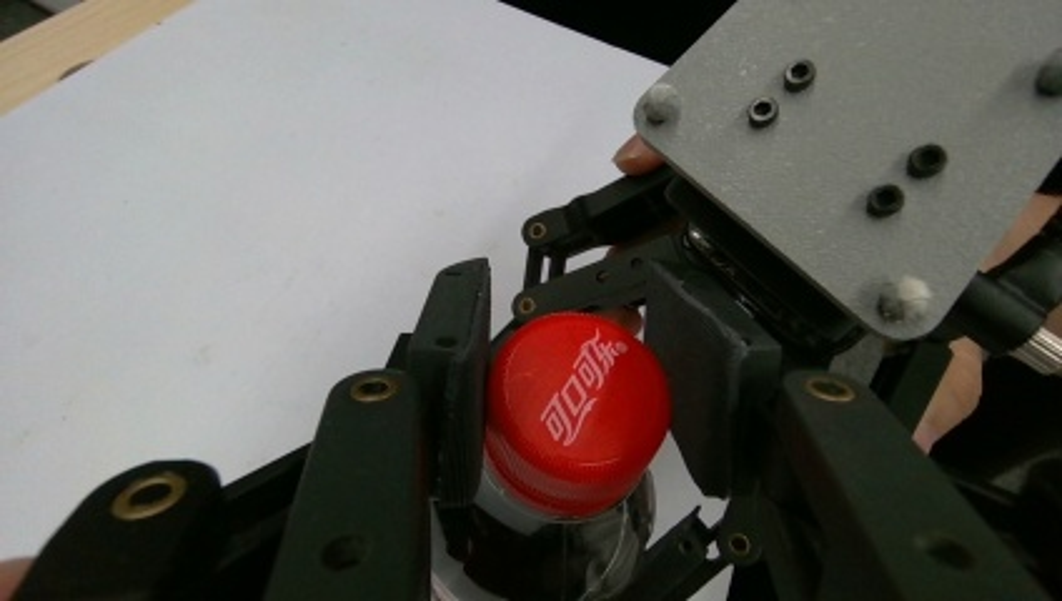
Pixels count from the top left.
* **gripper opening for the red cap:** 30 mm.
